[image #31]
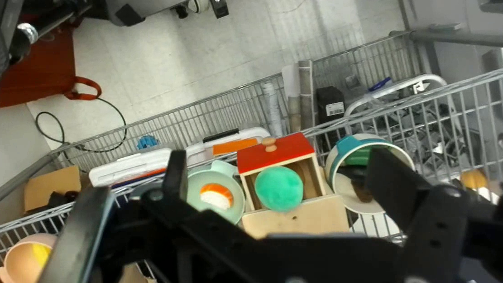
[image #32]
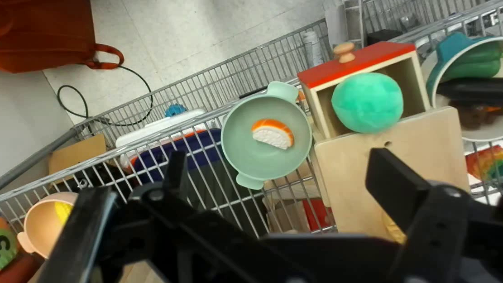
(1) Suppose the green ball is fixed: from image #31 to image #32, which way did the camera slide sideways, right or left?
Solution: Left
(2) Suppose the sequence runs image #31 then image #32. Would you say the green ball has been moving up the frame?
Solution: Yes
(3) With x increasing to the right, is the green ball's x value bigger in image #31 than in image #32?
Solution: No
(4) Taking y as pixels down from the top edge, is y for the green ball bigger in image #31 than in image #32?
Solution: Yes
